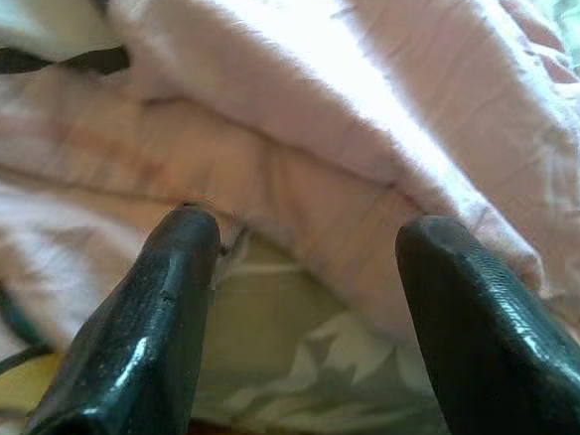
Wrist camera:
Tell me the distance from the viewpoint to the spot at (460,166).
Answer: Looks like 165 mm.
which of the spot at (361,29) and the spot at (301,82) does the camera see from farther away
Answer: The spot at (361,29) is the more distant one.
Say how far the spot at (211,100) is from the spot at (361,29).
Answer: approx 82 mm
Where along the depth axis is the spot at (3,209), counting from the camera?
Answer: Close to 151 mm.
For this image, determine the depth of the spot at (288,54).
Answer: 148 mm, roughly.
